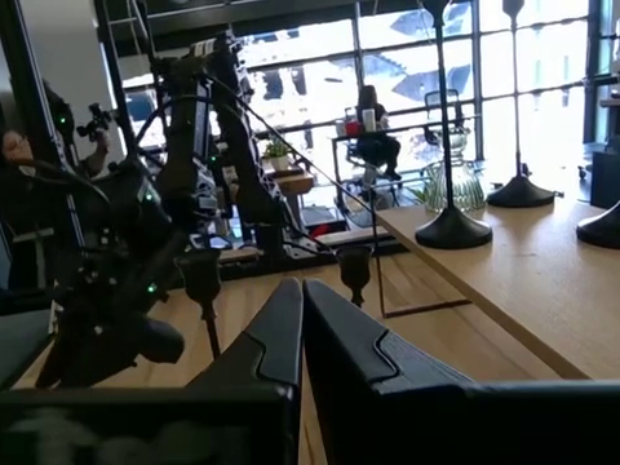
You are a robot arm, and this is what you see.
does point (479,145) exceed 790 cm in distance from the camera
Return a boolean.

false

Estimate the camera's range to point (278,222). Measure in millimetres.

759 mm

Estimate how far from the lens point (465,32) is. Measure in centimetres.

430.9 cm

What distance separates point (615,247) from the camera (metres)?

0.344 m

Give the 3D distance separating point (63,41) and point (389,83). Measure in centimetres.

300.4 cm

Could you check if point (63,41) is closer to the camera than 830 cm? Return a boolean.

true

